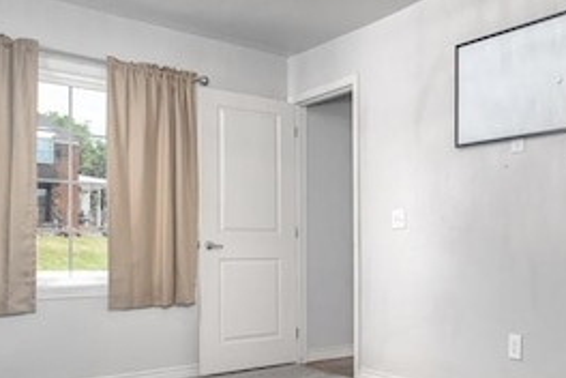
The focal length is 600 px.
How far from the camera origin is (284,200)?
487 cm

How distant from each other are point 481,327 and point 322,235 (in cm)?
218

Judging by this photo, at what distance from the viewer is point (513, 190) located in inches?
121

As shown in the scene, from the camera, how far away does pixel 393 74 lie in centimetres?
402

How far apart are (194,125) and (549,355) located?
2.94 metres

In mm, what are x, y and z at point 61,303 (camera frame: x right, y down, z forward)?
(-1341, 744, 4096)

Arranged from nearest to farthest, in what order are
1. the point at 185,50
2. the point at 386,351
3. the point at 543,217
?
the point at 543,217
the point at 386,351
the point at 185,50

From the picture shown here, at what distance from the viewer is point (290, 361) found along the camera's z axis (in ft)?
15.5

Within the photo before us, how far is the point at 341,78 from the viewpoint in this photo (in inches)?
178

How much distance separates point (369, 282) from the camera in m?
4.12

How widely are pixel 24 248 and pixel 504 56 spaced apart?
3.02 m

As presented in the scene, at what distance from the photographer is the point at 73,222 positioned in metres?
4.31

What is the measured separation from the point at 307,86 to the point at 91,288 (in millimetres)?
2170

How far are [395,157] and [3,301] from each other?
2506mm

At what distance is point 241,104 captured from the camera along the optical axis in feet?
15.6

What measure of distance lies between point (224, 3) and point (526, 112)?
6.86ft

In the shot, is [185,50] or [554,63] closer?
[554,63]

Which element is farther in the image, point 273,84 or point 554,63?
point 273,84

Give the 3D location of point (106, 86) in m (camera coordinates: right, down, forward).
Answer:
(-1.11, -0.65, 4.43)

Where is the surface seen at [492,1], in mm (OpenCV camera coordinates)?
(1183, -1048, 3313)

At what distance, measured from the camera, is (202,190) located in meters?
4.55

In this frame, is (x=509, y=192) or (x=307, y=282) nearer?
(x=509, y=192)

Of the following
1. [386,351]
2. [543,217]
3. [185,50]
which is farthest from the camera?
[185,50]
